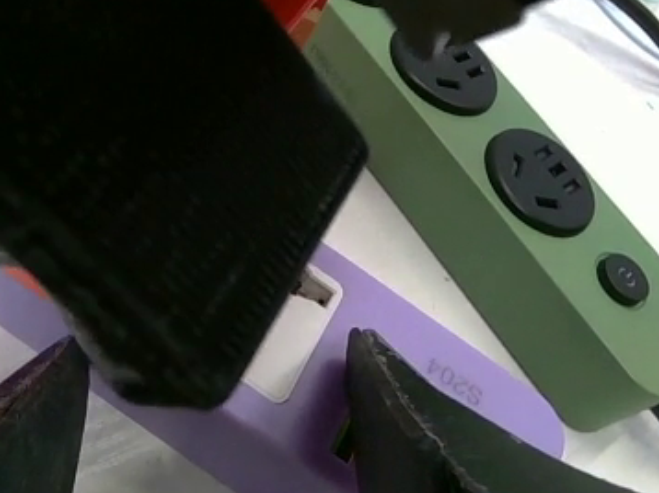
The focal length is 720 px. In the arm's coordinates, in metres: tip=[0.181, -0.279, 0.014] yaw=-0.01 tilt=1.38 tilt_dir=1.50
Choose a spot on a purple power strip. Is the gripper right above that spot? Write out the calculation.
Purple power strip: at (267, 449)
Going straight down, the gripper lands at: (189, 389)
Error right in the image ≈ 0.010 m
Error up in the image ≈ -0.019 m
Image right, in the arm's axes = (cos(yaw), sin(yaw)) = (cos(-0.01), sin(-0.01)) = (1.000, -0.010)
Image up, in the arm's axes = (-sin(yaw), cos(yaw)) = (0.010, 1.000)
Move = error right × image right + error up × image up = 0.010 × (1.000, -0.010) + (-0.019) × (0.010, 1.000) = (0.010, -0.019) m
Target = tip + move = (0.181, -0.279) + (0.010, -0.019) = (0.191, -0.298) m
Length of the move = √(0.010² + (-0.019)²) = 0.021 m
Lined up (within 0.02 m)? 0.021 ≥ 0.02, so no
